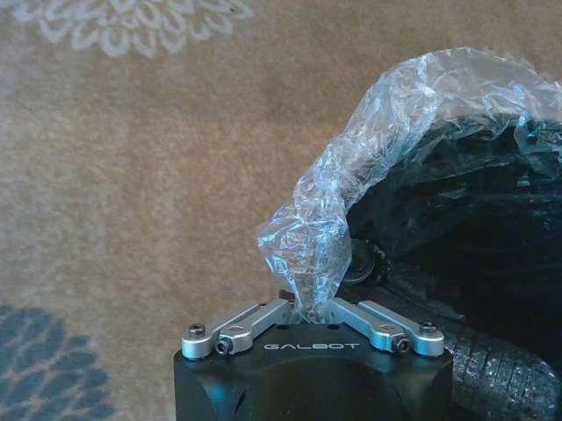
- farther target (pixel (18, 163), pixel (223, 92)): pixel (223, 92)
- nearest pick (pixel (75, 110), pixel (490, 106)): pixel (490, 106)
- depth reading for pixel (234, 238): 44.3 centimetres
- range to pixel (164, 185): 45.0 centimetres
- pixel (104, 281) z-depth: 39.2 centimetres
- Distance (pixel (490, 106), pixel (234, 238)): 32.4 centimetres
